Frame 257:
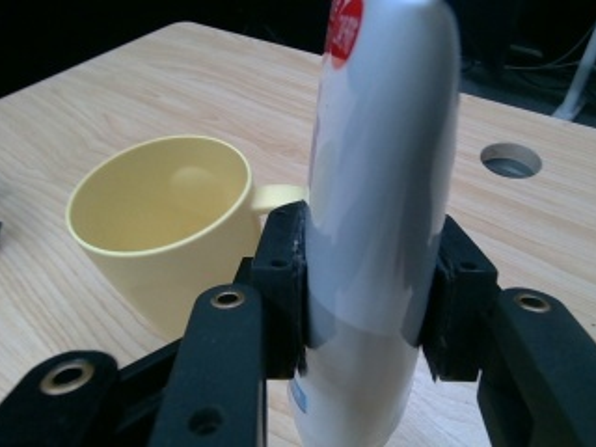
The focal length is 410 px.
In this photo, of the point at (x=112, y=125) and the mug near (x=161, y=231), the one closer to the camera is the mug near (x=161, y=231).
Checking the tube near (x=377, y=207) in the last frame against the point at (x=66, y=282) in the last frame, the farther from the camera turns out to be the point at (x=66, y=282) in the last frame.
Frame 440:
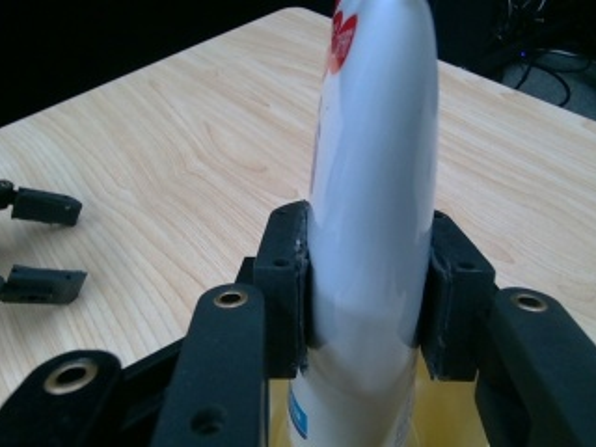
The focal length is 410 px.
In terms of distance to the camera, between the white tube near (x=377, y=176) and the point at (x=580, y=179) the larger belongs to the point at (x=580, y=179).
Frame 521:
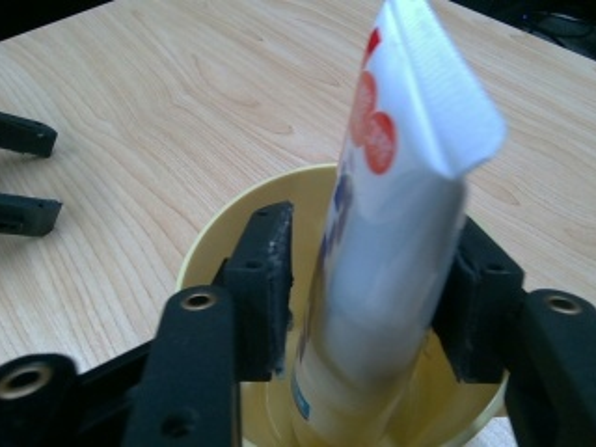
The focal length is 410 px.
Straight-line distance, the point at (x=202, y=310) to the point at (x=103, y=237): 20.2 centimetres.
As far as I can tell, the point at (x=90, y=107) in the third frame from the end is 47.5 centimetres from the camera.
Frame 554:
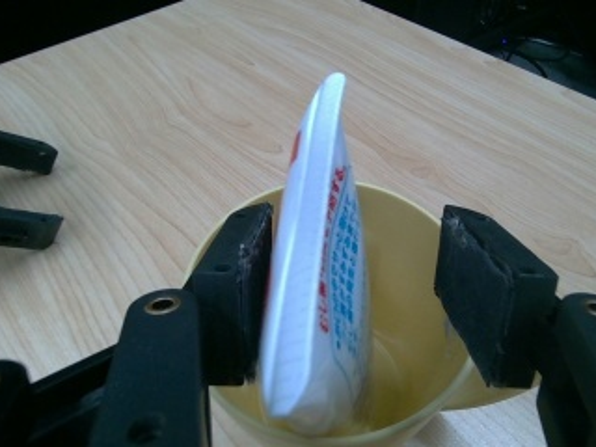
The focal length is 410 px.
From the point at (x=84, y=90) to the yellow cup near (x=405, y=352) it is 35.7 centimetres.
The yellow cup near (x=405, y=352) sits 17.3 centimetres from the camera.
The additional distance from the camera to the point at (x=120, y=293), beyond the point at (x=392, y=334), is 6.2 centimetres.
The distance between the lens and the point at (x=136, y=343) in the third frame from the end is 24.4 centimetres.
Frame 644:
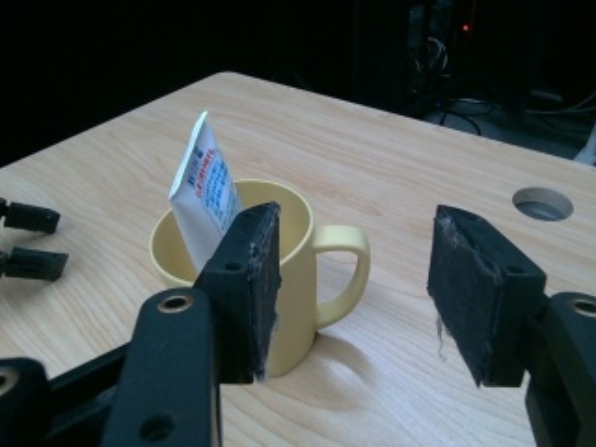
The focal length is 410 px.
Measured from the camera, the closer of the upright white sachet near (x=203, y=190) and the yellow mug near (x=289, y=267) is the upright white sachet.
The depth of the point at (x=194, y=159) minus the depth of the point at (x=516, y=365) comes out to 9.7 centimetres.
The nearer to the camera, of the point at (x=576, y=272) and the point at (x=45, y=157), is the point at (x=576, y=272).
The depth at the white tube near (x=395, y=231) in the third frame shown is 6.7 centimetres.
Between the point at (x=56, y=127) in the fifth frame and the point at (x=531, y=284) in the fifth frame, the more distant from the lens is the point at (x=56, y=127) in the fifth frame.
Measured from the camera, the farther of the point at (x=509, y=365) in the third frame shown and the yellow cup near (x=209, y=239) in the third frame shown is the yellow cup near (x=209, y=239) in the third frame shown.
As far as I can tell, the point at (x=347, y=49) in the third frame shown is 34.8 centimetres from the camera.
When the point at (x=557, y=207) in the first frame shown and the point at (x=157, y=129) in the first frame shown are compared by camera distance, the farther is the point at (x=157, y=129) in the first frame shown.
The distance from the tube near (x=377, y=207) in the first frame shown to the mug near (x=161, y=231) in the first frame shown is 20.7 centimetres.
